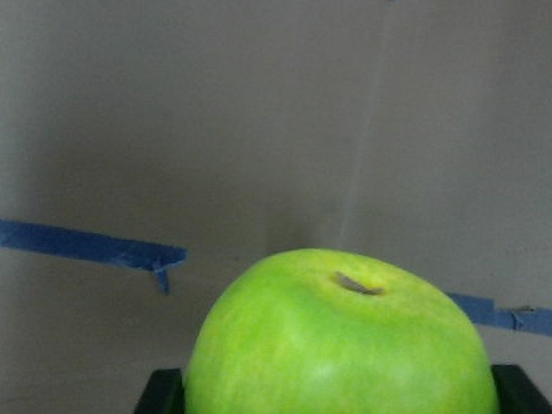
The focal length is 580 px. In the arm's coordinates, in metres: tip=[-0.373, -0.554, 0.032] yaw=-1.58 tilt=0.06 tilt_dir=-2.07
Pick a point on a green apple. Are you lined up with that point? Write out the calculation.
Green apple: pixel (336, 366)
Going straight down, the gripper lands at: (333, 386)
Error right in the image: about -0.003 m
Error up in the image: about 0.020 m
Image right, in the arm's axes = (cos(yaw), sin(yaw)) = (cos(-1.58), sin(-1.58)) = (-0.009, -1.000)
Image up, in the arm's axes = (-sin(yaw), cos(yaw)) = (1.000, -0.009)
Move = error right * image right + error up * image up = -0.003 * (-0.009, -1.000) + 0.020 * (1.000, -0.009) = (0.020, 0.003) m
Goal = tip + move = (-0.373, -0.554) + (0.020, 0.003) = (-0.353, -0.551) m
Distance to move = sqrt(0.020^2 + 0.003^2) = 0.02022 m
Lined up (within 0.02 m)? 0.02022 >= 0.02, so no
